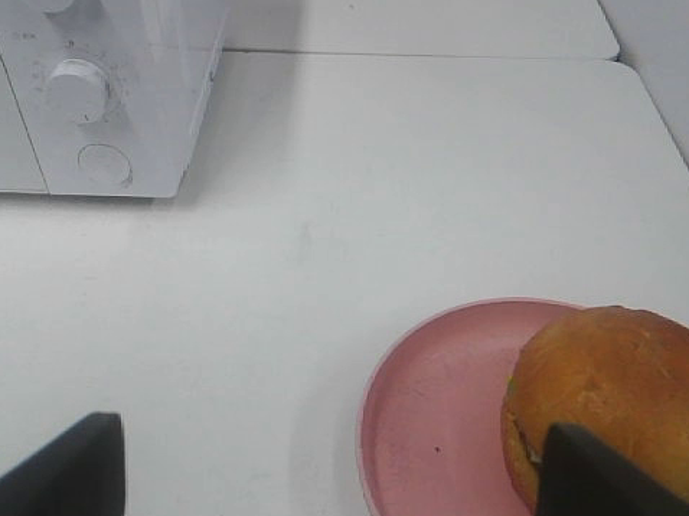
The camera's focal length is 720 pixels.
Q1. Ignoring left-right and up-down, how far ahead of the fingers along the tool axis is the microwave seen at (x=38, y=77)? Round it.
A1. 37 centimetres along the approach axis.

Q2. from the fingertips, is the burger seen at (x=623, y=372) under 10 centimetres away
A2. no

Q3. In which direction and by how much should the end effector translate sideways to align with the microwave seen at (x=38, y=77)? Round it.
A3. Maybe 18 centimetres to the left.

